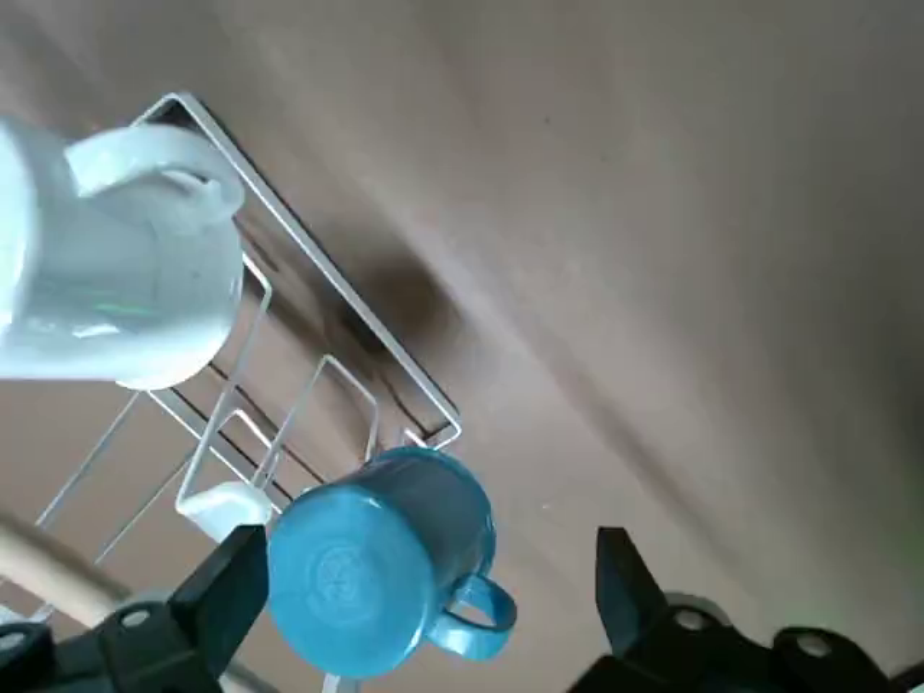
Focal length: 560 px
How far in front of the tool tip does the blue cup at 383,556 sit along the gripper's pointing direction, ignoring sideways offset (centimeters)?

Around 3cm forward.

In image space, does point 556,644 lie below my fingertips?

Yes.

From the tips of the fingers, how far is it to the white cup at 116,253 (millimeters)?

Roughly 112mm.

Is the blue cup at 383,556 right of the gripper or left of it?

Left.

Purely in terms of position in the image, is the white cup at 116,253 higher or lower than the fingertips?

The white cup at 116,253 is higher in the image.

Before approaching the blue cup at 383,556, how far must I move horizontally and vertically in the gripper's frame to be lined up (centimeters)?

You'd move 2cm left and 2cm down.

